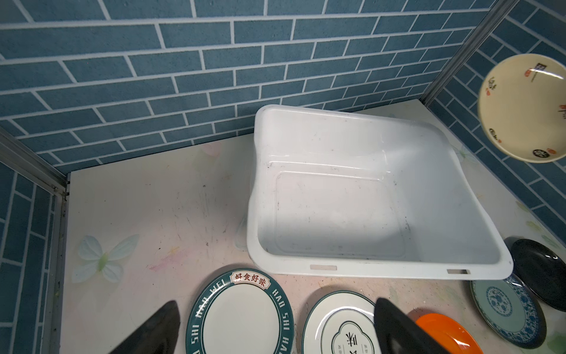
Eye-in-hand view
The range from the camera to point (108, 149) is 46.1 cm.
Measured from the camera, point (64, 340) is 31.6 cm away.
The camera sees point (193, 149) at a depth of 52.1 cm.
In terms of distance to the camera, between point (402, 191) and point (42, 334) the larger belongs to point (402, 191).
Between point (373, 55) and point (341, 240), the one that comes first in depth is point (341, 240).
